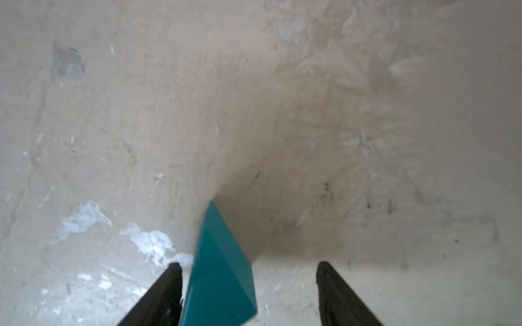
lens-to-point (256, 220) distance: 11.2 cm
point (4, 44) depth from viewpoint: 9.1 cm
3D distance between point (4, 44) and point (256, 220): 14.4 cm
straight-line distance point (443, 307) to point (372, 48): 14.0 cm
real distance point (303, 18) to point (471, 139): 11.0 cm
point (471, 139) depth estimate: 12.2 cm
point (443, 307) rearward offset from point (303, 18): 2.2 cm
